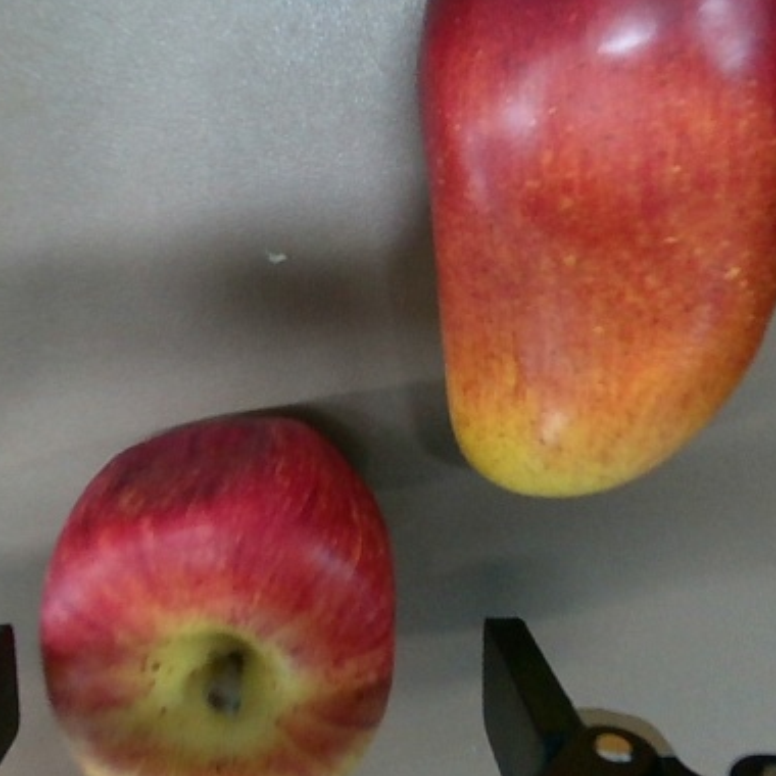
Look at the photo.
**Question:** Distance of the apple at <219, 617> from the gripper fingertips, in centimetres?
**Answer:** Around 3.9 centimetres to the apple at <219, 617>.

